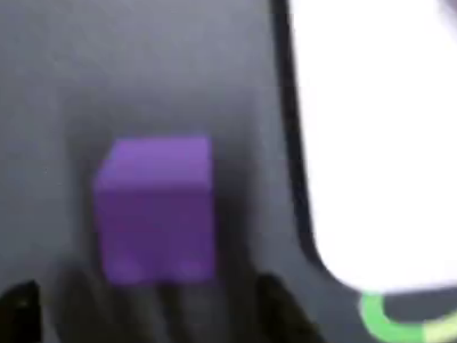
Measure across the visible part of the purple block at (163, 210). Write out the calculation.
True size ≈ 2.3 cm
Edges: (96, 213), (212, 208)
Size in pixels = √((212 − 96)² + (213 − 208)²) = 116 px
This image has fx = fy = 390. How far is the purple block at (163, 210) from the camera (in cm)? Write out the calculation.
Distance from the camera = focal length × true size ÷ size in pixels = 390 × 2.3 ÷ 116 = 7.7 cm
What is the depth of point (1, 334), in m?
0.072
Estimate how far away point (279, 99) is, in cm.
10.7
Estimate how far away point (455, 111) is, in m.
0.107
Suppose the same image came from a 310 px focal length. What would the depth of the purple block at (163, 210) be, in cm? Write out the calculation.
Distance from the camera = focal length × true size ÷ size in pixels = 310 × 2.3 ÷ 116 = 6.1 cm
